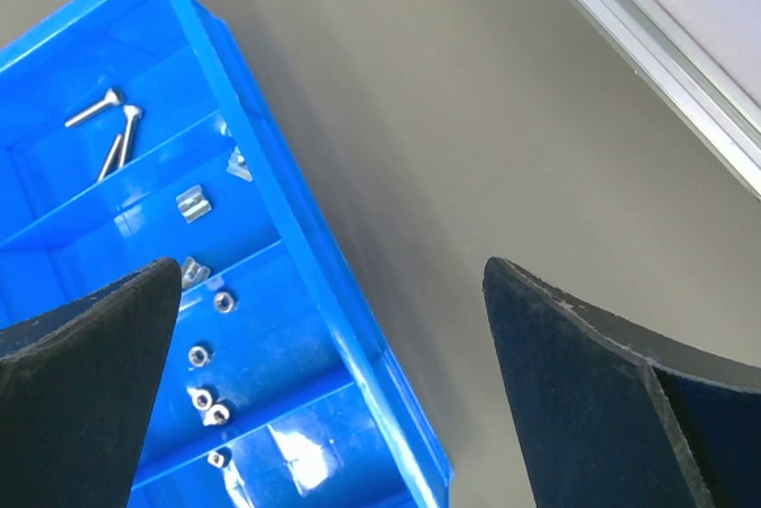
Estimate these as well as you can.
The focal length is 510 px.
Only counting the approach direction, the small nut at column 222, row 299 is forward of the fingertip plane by 9 cm.
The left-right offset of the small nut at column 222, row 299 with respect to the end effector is 8 cm to the left.
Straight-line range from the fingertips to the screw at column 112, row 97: 28 cm.
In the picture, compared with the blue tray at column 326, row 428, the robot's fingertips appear higher.
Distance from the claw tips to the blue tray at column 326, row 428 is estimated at 21 cm.
